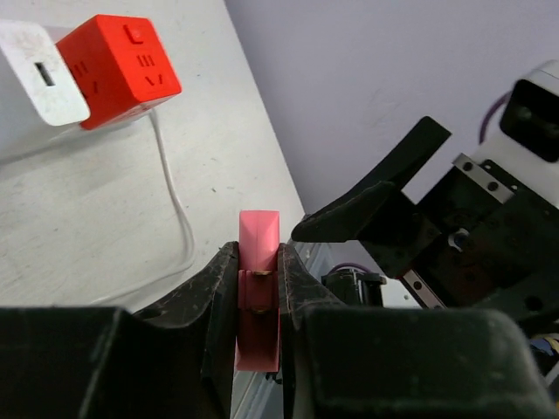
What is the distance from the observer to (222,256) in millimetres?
121

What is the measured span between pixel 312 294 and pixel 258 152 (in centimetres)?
52.1

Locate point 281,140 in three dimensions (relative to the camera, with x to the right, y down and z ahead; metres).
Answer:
(0.018, -0.152, 0.717)

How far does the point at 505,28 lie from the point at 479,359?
69.0cm

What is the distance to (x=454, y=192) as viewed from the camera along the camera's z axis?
0.760 feet

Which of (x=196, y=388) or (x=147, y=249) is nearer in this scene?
(x=196, y=388)

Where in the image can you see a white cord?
(179, 205)

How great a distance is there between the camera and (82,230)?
0.885 ft

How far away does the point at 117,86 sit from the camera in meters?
0.229

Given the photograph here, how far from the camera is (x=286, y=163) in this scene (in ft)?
2.280

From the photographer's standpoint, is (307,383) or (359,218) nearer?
(307,383)

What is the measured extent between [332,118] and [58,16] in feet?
1.601

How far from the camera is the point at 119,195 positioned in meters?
0.310

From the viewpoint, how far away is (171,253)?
1.153ft

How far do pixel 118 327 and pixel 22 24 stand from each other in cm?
21.0

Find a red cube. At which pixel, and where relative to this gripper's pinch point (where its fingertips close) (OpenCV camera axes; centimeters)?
(122, 70), offset (-9.4, -11.1, 7.5)

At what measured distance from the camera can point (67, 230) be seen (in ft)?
0.849

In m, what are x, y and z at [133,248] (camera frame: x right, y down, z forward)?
(-0.127, 0.032, 0.310)

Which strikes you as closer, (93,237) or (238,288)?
(238,288)
